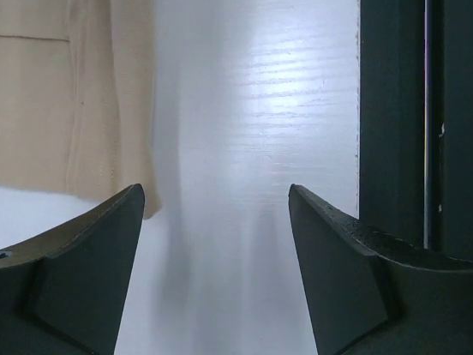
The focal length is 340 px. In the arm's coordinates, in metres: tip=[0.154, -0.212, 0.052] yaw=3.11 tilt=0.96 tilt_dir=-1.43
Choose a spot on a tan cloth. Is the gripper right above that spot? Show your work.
Tan cloth: pixel (48, 22)
Where the gripper would land: (235, 187)
Offset right in the image: about -0.123 m
Offset up in the image: about 0.106 m
Image right, in the arm's axes = (cos(yaw), sin(yaw)) = (cos(3.11), sin(3.11)) = (-1.000, 0.032)
Image up, in the arm's axes = (-sin(yaw), cos(yaw)) = (-0.032, -1.000)
Move = offset right * image right + offset up * image up = -0.123 * (-1.000, 0.032) + 0.106 * (-0.032, -1.000) = (0.120, -0.110) m
Target = tip + move = (0.154, -0.212) + (0.120, -0.110) = (0.274, -0.322) m
Distance to move = sqrt(0.120^2 + (-0.110)^2) = 0.163 m
Lined up (within 0.02 m)? 0.163 >= 0.02, so no
